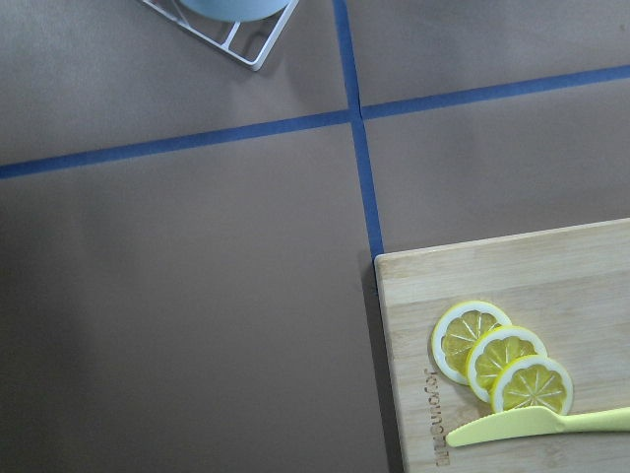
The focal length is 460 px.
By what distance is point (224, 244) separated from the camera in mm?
341

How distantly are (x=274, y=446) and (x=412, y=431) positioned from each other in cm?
10.2

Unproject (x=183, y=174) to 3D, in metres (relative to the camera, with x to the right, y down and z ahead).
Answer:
(-0.098, -0.048, 0.342)

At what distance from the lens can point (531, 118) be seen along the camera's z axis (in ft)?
1.114

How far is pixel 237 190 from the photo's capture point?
0.341m

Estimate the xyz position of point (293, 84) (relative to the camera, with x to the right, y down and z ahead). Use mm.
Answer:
(-16, -116, 342)

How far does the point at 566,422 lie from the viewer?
1.018 ft

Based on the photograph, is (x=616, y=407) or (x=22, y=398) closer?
(x=616, y=407)

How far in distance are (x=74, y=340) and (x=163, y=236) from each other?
10.3 cm

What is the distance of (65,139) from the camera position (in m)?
0.343

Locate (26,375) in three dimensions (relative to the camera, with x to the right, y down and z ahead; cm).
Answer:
(-21.7, 10.2, 34.1)

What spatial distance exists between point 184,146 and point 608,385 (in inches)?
13.79

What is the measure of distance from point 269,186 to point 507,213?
17.8 centimetres

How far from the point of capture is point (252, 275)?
1.118 feet

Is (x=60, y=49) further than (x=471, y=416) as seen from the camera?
Yes

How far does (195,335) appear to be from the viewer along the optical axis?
34.1cm

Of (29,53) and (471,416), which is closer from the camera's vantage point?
(471,416)

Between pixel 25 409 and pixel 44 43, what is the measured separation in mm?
275

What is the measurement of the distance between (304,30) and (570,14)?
19.8 centimetres

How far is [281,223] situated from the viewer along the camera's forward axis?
341 millimetres

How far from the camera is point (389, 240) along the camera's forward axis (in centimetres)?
34.0
